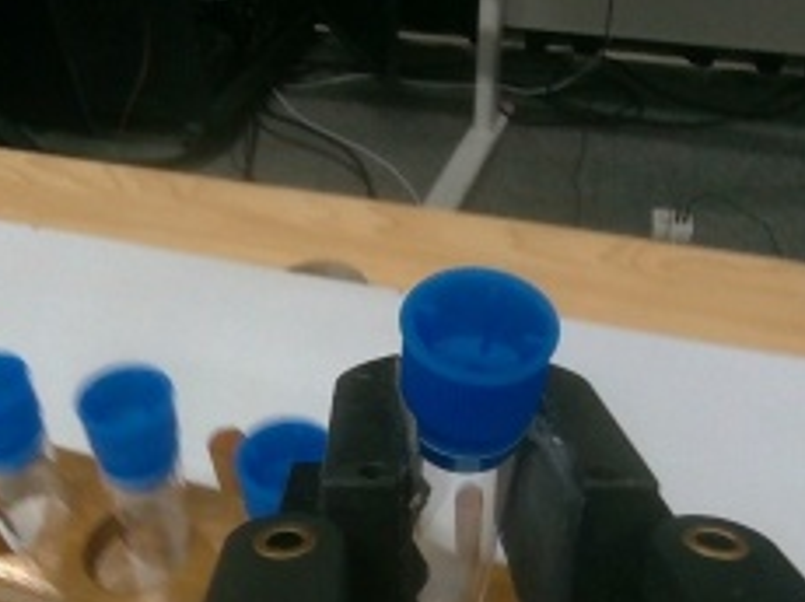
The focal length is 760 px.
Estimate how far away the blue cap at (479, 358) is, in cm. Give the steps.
Actual size ≈ 2.1 cm
Opposite edges: (479, 271), (479, 467)
Apparent size = 467 − 271 = 196 px
Depth = focal length × actual size ÷ apparent size = 760 × 2.1 ÷ 196 = 8.1 cm
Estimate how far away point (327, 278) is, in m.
0.35
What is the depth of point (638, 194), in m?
1.53
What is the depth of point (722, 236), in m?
1.42
